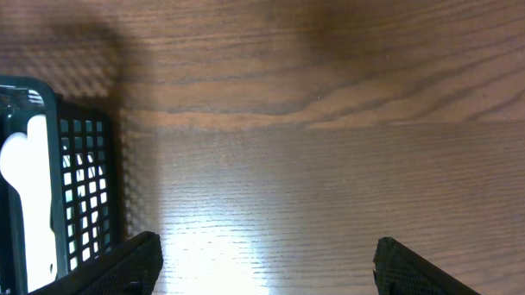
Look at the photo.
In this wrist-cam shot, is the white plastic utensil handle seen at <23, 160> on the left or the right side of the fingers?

left

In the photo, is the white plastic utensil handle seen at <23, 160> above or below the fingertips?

above

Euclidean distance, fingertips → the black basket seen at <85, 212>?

0.178 meters

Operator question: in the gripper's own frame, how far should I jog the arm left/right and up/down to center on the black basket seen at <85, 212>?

left 0.137 meters, down 0.056 meters

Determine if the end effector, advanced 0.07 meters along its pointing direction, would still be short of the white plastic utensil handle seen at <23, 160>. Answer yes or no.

yes

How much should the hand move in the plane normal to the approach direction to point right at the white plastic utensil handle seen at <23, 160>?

left 0.220 meters, down 0.038 meters

